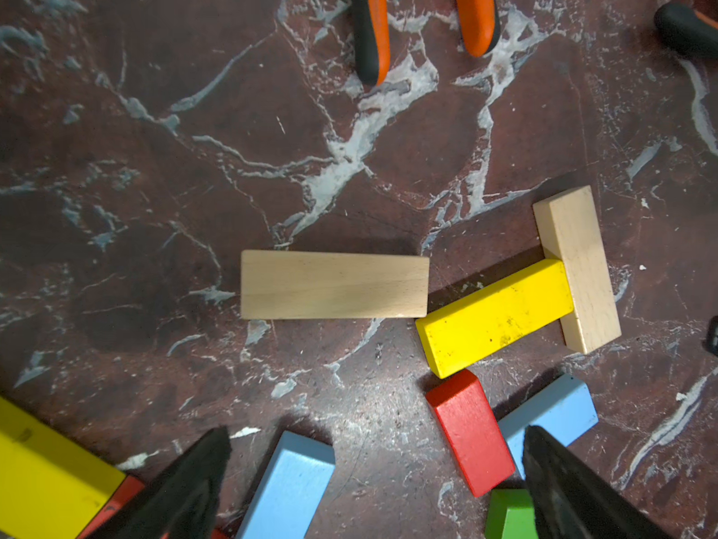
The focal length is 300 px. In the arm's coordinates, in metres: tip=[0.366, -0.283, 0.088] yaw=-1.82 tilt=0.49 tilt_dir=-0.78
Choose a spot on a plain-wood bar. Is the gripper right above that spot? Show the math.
Plain-wood bar: pixel (335, 284)
Where the gripper would land: (341, 362)
Gap right in the image ≈ -0.005 m
Gap up in the image ≈ 0.041 m
Image right, in the arm's axes = (cos(yaw), sin(yaw)) = (cos(-1.82), sin(-1.82)) = (-0.247, -0.969)
Image up, in the arm's axes = (-sin(yaw), cos(yaw)) = (0.969, -0.247)
Move = gap right * image right + gap up * image up = -0.005 * (-0.247, -0.969) + 0.041 * (0.969, -0.247) = (0.041, -0.005) m
Target = tip + move = (0.366, -0.283) + (0.041, -0.005) = (0.407, -0.288) m
Length of the move = sqrt(0.041^2 + (-0.005)^2) = 0.041 m
Lined up (within 0.02 m)? 0.041 >= 0.02, so no
